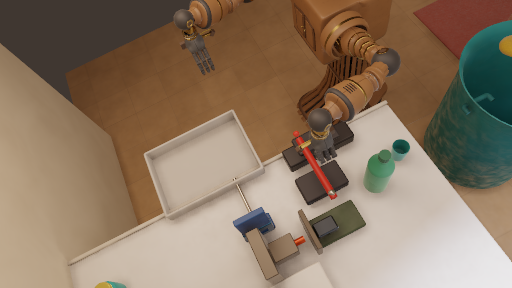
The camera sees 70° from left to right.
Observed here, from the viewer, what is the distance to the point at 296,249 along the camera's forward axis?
1.405m

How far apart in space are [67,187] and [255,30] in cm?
207.9

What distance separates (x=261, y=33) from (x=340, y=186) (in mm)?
2099

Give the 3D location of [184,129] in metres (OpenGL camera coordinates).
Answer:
(-0.579, 0.117, -2.959)

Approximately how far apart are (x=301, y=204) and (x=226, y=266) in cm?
40.6

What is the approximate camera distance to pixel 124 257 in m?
1.601

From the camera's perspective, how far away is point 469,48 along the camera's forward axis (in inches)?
73.26

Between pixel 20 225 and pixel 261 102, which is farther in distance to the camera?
pixel 261 102

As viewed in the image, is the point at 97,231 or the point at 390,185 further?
the point at 97,231

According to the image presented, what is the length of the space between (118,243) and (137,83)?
6.365 ft

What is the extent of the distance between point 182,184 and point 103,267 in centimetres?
49.0

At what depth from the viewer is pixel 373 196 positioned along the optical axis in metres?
1.530

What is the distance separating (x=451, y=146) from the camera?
6.949 ft

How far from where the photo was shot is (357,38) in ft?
4.729

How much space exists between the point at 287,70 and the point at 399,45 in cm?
92.0

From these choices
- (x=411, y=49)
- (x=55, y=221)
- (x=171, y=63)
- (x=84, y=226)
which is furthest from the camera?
(x=171, y=63)

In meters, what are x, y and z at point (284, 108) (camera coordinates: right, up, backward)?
(0.225, 0.280, -2.883)

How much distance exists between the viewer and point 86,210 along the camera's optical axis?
2.026 meters

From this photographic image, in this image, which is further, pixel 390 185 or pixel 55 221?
pixel 55 221

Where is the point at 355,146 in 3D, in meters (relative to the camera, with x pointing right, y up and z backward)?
(0.446, -0.011, -1.637)

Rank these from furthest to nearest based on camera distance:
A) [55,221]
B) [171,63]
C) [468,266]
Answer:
1. [171,63]
2. [55,221]
3. [468,266]

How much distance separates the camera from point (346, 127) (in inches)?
63.72

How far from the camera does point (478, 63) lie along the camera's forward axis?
6.910 feet
